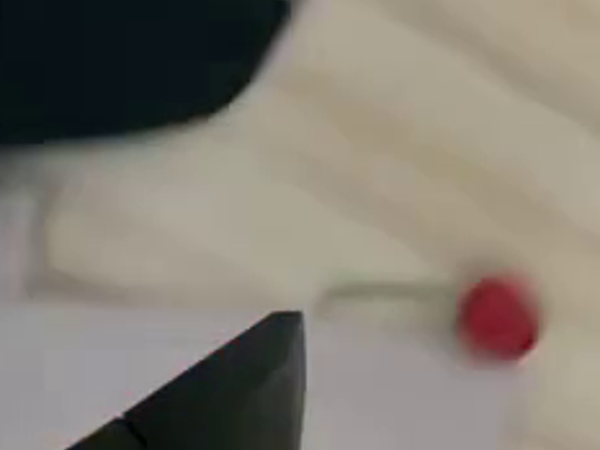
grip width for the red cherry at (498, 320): 2.4 cm
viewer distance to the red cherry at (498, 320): 24.8 cm
